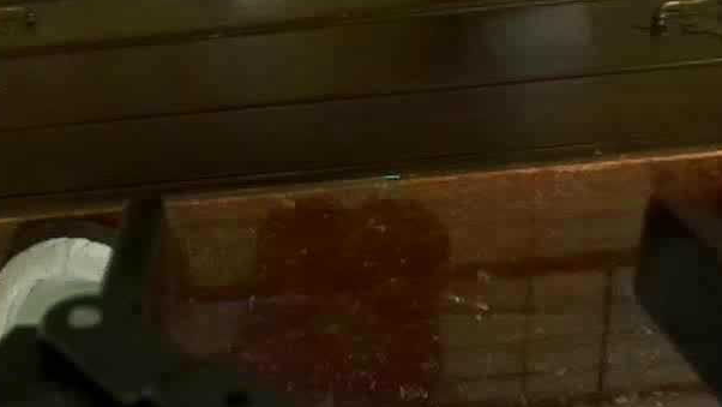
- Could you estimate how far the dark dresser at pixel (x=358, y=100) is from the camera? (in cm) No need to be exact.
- 56 cm
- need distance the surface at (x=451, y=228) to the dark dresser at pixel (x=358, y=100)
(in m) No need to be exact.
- 0.13 m
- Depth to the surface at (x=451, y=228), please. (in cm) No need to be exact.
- 47 cm
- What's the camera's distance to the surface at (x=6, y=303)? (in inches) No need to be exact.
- 16 in
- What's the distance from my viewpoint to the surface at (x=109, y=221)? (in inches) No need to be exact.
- 17 in
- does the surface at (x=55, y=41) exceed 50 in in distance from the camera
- no
